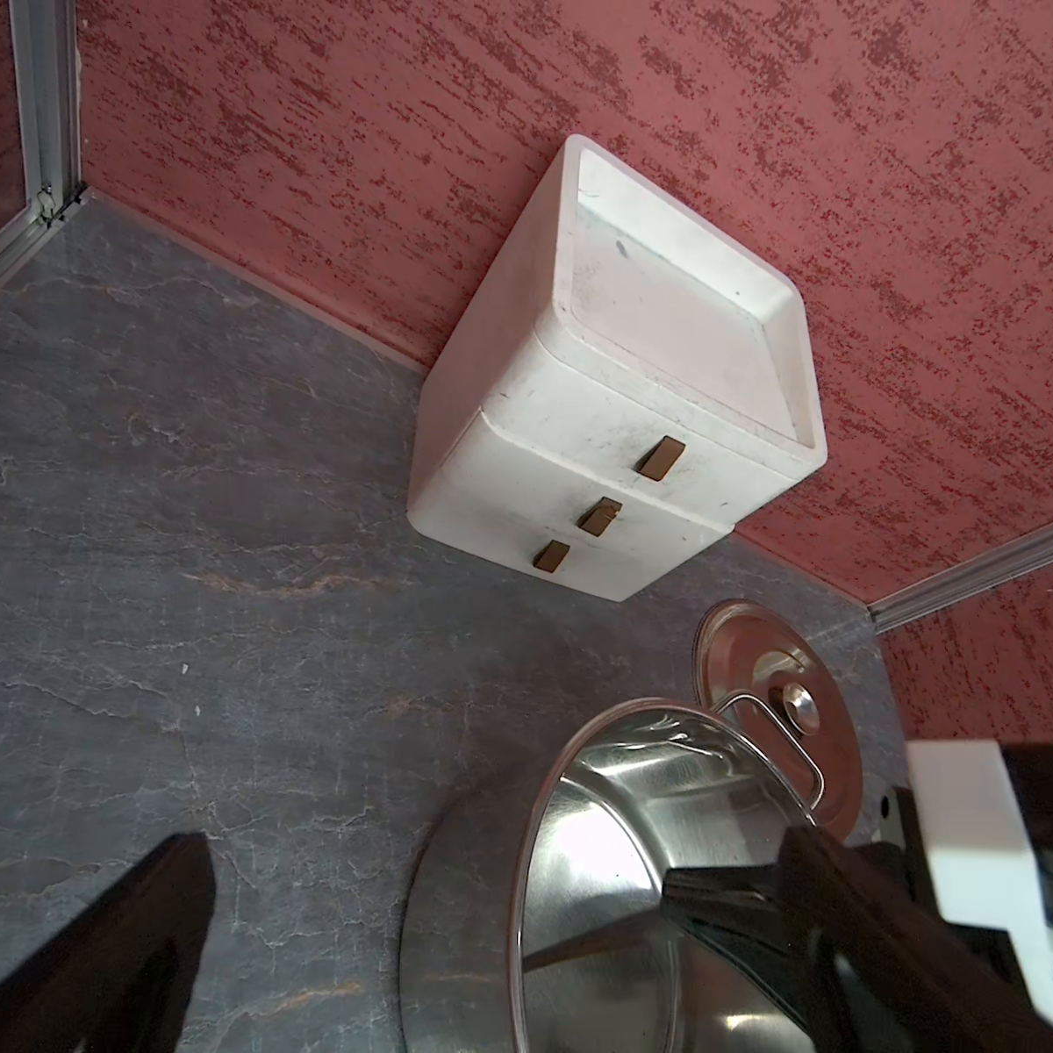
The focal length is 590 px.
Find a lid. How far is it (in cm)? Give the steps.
Pixel: (761, 674)
Edge pixels: (702, 621), (862, 783)
Size in pixels = sqrt((862 - 702)^2 + (783 - 621)^2) = 228 px
Real size: about 26.2 cm
Depth = focal length * real size / size in pixels = 590 * 26.2 / 228 = 67.8 cm
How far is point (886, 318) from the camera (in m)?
0.584
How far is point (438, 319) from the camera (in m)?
0.649
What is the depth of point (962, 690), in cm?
82.3
